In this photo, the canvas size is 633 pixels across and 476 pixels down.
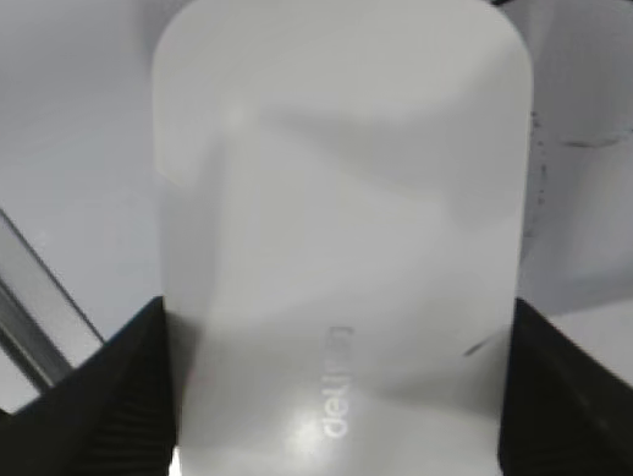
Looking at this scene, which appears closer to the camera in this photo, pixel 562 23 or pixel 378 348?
pixel 378 348

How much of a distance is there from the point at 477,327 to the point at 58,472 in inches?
2.62

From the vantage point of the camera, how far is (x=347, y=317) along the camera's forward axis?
0.346 ft

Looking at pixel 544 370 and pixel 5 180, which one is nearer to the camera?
pixel 544 370

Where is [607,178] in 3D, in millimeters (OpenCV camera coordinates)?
(69, -14, 140)

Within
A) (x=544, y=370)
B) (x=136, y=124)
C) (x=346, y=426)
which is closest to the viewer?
(x=544, y=370)

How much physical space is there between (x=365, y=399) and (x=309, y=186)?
4.0 centimetres

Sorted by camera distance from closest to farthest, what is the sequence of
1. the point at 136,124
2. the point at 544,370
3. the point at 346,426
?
1. the point at 544,370
2. the point at 346,426
3. the point at 136,124

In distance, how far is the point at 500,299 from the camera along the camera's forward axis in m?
0.102

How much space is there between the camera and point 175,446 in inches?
4.35

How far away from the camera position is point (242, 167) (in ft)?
0.325

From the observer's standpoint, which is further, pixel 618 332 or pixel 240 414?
pixel 618 332

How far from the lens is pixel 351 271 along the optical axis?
103 mm

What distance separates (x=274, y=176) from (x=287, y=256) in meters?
0.014

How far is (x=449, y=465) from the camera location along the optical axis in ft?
0.366

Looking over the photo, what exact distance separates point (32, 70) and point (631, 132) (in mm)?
140

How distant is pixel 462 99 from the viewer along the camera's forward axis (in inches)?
3.67

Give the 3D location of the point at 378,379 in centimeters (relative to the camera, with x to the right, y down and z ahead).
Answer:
(1.1, 2.5, 10.8)

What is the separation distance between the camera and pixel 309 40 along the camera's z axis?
92 mm

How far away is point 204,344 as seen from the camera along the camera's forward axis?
0.359ft

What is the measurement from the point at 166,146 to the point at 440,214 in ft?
0.153

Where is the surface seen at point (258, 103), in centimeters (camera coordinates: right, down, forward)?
(-0.9, -2.2, 9.6)

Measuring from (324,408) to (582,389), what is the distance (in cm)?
4.6
